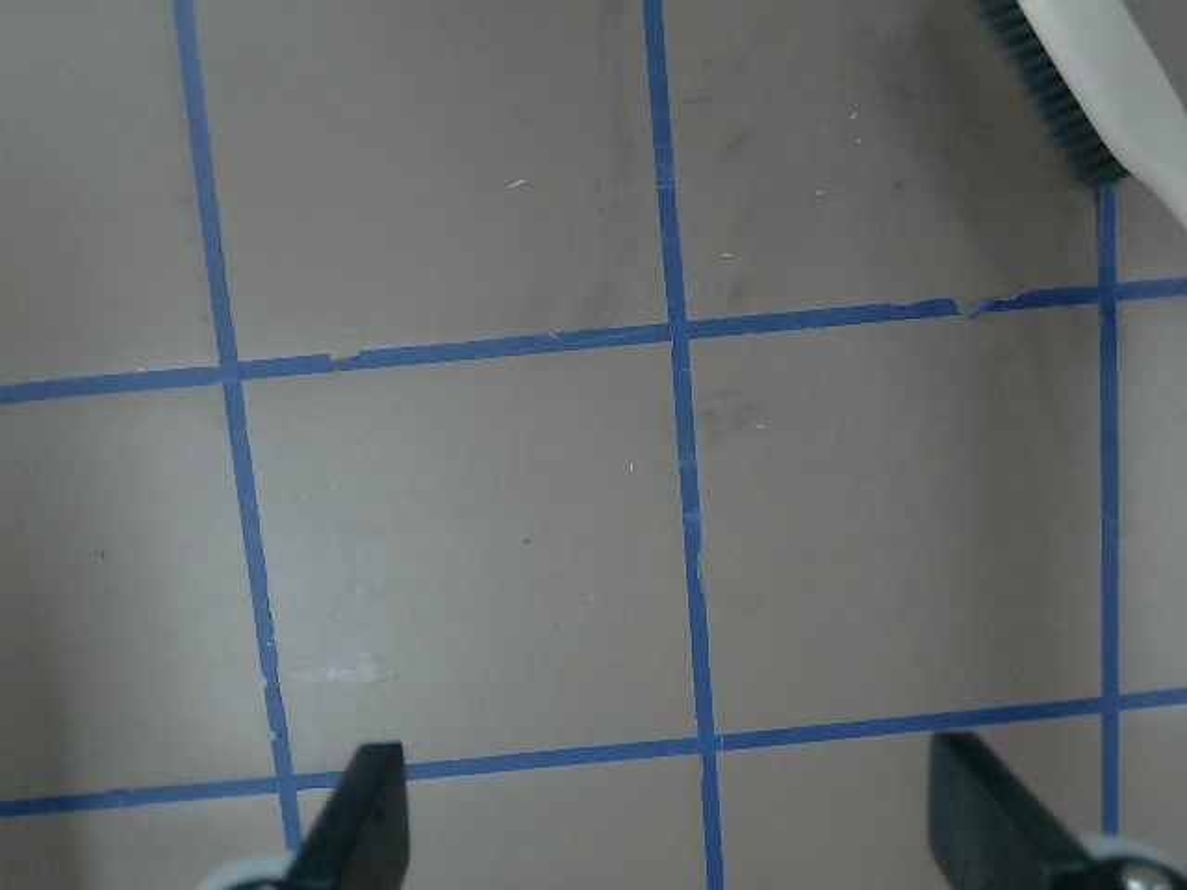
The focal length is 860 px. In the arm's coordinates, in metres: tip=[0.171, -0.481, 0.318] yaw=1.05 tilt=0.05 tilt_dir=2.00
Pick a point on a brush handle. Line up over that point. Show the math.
Brush handle: pixel (1095, 41)
Spot straight below the gripper: (606, 516)
Gap right in the picture ≈ 0.235 m
Gap up in the picture ≈ 0.228 m
Picture right, in the arm's axes = (cos(yaw), sin(yaw)) = (cos(1.05), sin(1.05)) = (0.498, 0.867)
Picture up, in the arm's axes = (-sin(yaw), cos(yaw)) = (-0.867, 0.498)
Move = gap right × picture right + gap up × picture up = 0.235 × (0.498, 0.867) + 0.228 × (-0.867, 0.498) = (-0.081, 0.317) m
Target = tip + move = (0.171, -0.481) + (-0.081, 0.317) = (0.090, -0.164) m
Distance to move = √((-0.081)² + 0.317²) = 0.327 m
Lined up to begin with (within 0.02 m)? 0.327 ≥ 0.02, so no
